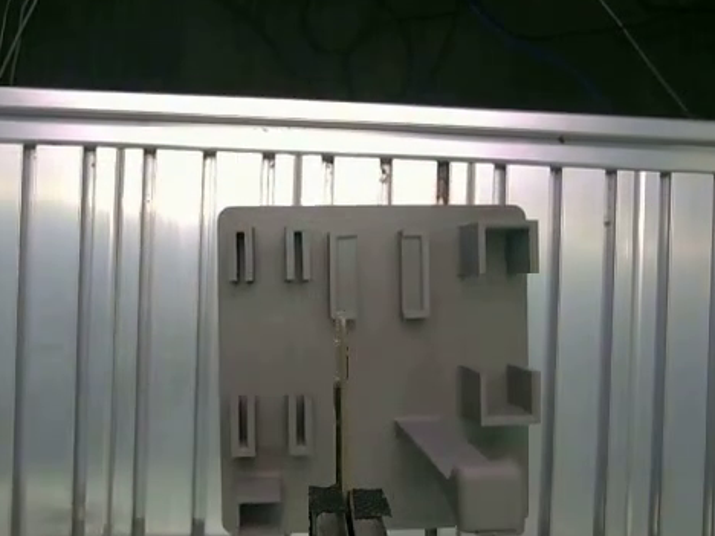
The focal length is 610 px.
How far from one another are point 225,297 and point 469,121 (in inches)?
8.08

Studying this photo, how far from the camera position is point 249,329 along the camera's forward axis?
39.5 centimetres

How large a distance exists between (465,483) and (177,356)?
0.696ft

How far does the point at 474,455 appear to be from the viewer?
302mm

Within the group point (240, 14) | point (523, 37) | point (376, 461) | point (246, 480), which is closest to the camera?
point (246, 480)

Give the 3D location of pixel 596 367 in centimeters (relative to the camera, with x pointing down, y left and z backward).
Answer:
(7.0, -16.6, -43.5)

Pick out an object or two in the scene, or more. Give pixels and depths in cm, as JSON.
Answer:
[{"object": "grey holder tray", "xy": [431, 350], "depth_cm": 41.0}]

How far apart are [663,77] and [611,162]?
42.64 inches

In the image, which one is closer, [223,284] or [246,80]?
[223,284]

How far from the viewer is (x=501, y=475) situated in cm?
27.3

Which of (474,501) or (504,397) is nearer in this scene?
(474,501)

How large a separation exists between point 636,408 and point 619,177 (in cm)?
16.2

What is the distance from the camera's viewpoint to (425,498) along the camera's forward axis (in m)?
0.409

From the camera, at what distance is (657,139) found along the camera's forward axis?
1.456ft

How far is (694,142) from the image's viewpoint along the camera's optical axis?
44.8cm

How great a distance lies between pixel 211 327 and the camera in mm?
399

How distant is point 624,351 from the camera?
438mm

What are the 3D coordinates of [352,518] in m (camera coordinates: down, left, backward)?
(0.061, 0.001, -0.146)
